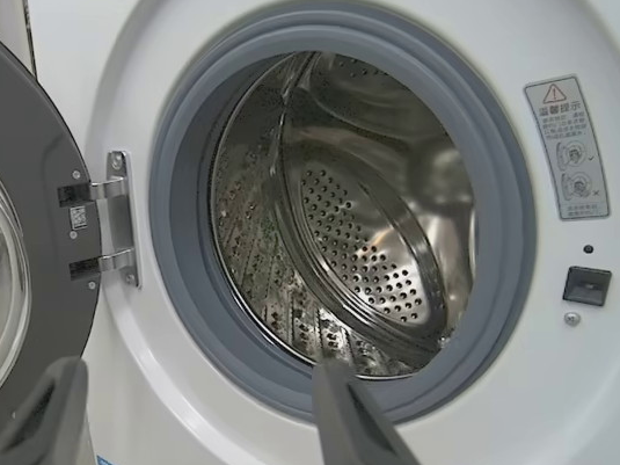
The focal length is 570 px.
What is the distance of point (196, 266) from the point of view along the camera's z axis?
1.909 feet

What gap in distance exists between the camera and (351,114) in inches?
32.16

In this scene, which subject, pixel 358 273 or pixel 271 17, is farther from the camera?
pixel 358 273

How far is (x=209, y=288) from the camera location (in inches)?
23.21

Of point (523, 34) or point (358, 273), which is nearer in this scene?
point (523, 34)

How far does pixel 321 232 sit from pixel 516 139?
0.491 metres

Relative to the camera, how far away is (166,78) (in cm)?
50.7

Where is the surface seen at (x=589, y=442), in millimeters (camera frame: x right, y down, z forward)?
(171, 131, 379)

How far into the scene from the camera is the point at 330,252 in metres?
0.860

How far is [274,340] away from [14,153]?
0.320m

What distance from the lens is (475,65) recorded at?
389 millimetres

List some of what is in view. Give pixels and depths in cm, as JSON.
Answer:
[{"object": "drum", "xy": [357, 224], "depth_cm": 84.7}]

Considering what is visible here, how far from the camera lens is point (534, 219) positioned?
389 mm

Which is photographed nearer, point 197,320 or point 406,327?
point 197,320

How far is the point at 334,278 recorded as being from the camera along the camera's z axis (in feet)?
2.800

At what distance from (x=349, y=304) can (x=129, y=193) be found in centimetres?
39.5

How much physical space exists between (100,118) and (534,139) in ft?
1.224

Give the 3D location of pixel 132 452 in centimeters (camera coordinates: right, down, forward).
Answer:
(-20.9, 26.3, 63.2)
